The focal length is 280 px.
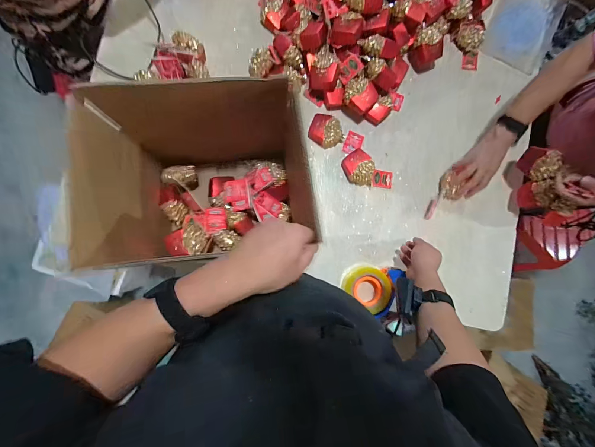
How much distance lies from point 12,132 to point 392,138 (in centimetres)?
186.9

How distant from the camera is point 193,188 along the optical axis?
694 millimetres

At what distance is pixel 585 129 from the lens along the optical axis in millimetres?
672

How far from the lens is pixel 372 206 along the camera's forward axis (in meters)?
0.757

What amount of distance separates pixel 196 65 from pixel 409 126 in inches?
22.27

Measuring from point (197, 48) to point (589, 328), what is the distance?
7.076 ft

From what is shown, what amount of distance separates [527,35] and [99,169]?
1136 millimetres

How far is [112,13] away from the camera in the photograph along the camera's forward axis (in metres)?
0.739

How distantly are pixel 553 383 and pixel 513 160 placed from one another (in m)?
1.326

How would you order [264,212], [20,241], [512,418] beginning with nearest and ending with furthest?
[512,418]
[264,212]
[20,241]

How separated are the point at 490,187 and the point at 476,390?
56.4 cm

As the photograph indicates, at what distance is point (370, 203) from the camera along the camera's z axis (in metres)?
0.757

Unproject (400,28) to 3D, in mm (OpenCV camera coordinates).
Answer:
(258, -487, 703)

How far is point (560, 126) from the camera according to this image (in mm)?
752

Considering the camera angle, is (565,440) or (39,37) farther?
(565,440)

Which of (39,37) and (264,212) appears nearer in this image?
(264,212)

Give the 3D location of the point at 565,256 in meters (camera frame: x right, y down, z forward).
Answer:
(1.043, 0.127, 1.094)

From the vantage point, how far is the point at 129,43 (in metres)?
0.726

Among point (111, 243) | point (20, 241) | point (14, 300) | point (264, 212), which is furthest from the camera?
point (20, 241)

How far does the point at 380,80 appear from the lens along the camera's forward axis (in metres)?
0.696

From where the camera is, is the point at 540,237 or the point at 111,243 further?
the point at 540,237

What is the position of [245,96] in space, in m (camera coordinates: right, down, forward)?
(-0.117, -0.284, 0.629)

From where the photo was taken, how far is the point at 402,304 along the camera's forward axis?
53.9 cm
